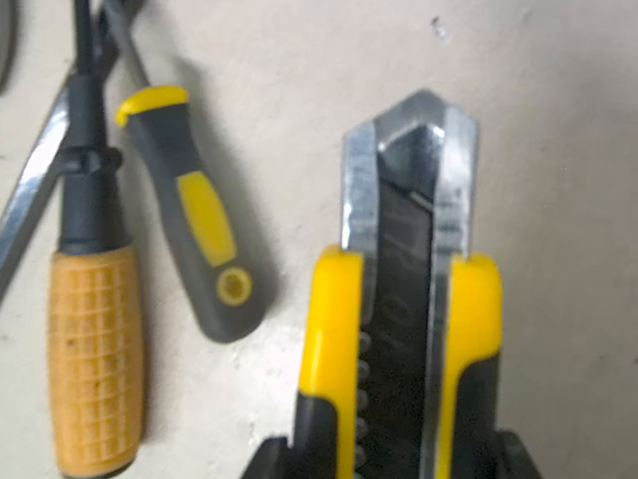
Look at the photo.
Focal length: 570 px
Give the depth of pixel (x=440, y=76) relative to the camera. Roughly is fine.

13cm

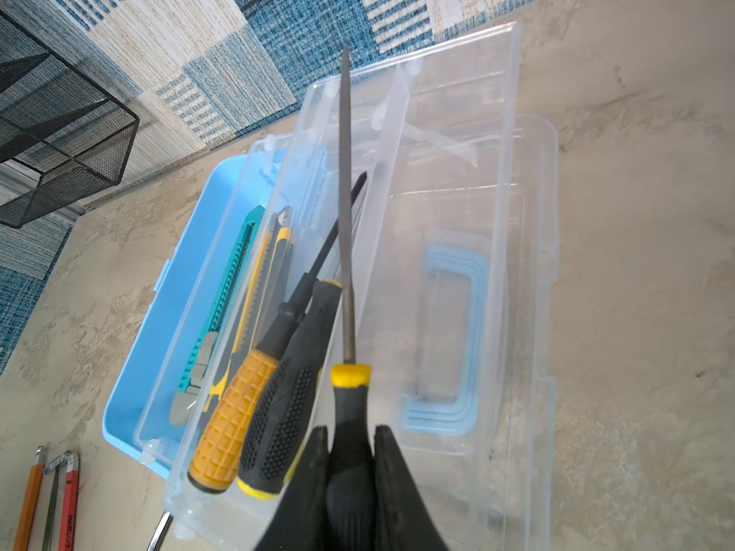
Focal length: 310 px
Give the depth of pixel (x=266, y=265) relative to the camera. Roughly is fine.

21cm

